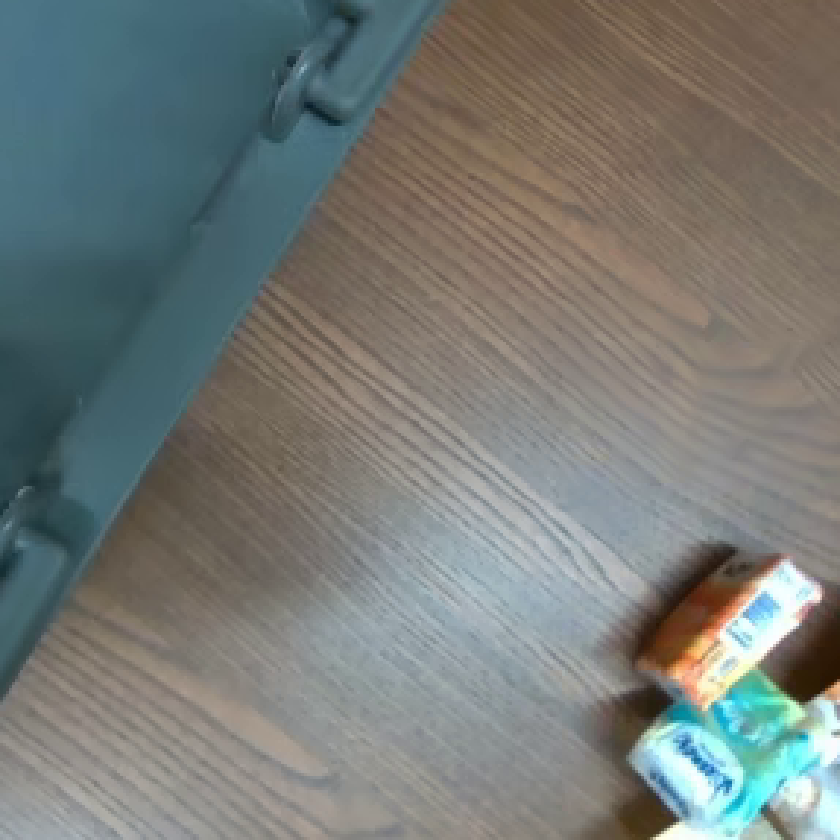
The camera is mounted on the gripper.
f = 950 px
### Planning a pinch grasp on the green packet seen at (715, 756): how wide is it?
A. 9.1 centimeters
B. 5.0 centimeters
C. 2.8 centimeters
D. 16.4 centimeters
B

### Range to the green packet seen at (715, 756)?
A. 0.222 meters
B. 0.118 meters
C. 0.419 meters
C

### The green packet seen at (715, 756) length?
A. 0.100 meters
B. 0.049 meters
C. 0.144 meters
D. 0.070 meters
D

